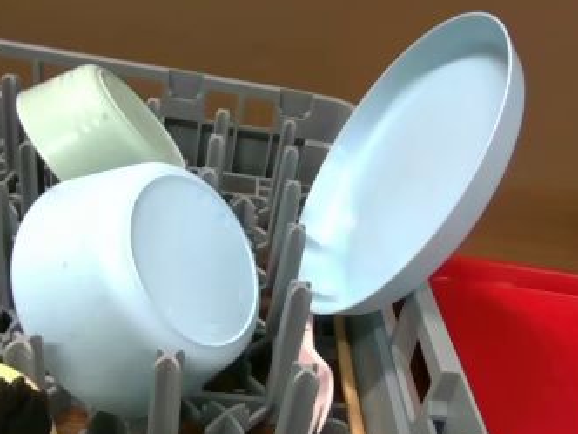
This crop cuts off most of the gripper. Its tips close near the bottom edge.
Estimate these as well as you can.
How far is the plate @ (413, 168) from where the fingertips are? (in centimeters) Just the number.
25.6

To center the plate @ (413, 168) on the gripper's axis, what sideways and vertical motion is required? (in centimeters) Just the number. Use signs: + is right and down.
5.4, 5.2

